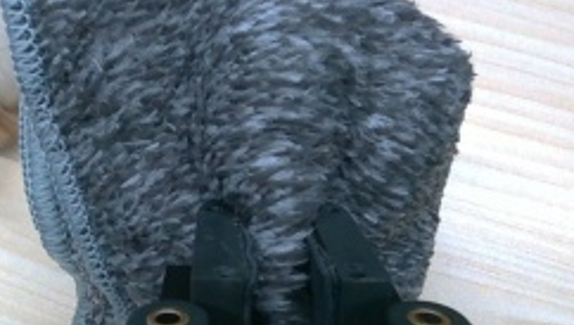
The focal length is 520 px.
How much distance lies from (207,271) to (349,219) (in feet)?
0.10

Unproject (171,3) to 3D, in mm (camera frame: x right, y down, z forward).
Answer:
(-21, -29, 94)

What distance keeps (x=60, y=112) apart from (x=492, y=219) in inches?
6.17

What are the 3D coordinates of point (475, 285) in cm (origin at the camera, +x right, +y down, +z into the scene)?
(6.3, 4.2, 18.1)

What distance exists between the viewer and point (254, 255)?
89 mm

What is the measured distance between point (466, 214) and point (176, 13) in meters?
0.14

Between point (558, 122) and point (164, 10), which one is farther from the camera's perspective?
point (558, 122)

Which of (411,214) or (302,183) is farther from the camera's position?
(411,214)

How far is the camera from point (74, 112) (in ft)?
0.30

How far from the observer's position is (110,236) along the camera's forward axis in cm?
9.8

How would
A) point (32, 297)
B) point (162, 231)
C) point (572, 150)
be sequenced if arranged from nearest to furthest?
point (162, 231) < point (32, 297) < point (572, 150)

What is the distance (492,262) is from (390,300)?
0.402ft

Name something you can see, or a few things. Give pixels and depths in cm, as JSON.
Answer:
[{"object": "cloth", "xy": [231, 72], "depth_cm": 9.1}]

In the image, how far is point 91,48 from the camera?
0.09 metres

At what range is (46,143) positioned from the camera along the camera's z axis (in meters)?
0.09

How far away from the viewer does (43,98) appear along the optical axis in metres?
0.09

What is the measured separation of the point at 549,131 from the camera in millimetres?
215

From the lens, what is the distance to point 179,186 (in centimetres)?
9.7
